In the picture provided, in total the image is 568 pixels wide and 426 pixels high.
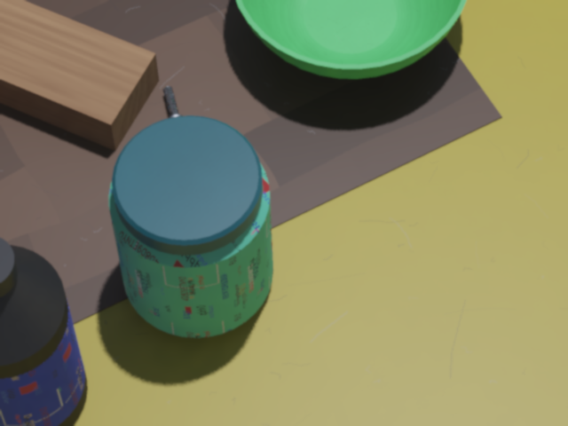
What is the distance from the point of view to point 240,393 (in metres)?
1.065

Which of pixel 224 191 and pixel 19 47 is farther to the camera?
pixel 19 47

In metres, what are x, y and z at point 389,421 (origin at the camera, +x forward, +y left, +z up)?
(1.055, -0.057, -0.113)

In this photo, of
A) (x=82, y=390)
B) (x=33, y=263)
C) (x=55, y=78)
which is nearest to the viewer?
(x=33, y=263)

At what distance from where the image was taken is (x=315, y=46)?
1.170m

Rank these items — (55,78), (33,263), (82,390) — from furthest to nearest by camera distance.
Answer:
1. (55,78)
2. (82,390)
3. (33,263)

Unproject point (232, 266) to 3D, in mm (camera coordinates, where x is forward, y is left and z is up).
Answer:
(1015, 27, -28)

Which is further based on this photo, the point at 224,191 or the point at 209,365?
the point at 209,365

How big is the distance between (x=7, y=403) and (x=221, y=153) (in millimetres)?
170

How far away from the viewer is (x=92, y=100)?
1.125 m

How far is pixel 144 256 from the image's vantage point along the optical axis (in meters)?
1.005

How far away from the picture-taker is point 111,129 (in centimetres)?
112.1

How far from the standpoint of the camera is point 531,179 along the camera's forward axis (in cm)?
112.8

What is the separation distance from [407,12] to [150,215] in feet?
0.872

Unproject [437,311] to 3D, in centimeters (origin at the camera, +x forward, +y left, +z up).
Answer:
(108.7, -8.6, -5.6)

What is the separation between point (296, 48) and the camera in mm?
1164

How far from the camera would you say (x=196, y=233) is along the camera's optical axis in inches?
38.92

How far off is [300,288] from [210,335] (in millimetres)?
60

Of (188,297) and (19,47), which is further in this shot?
(19,47)

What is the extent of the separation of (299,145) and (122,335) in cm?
15.8

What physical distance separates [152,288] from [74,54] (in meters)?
0.179

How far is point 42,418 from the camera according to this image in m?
1.022
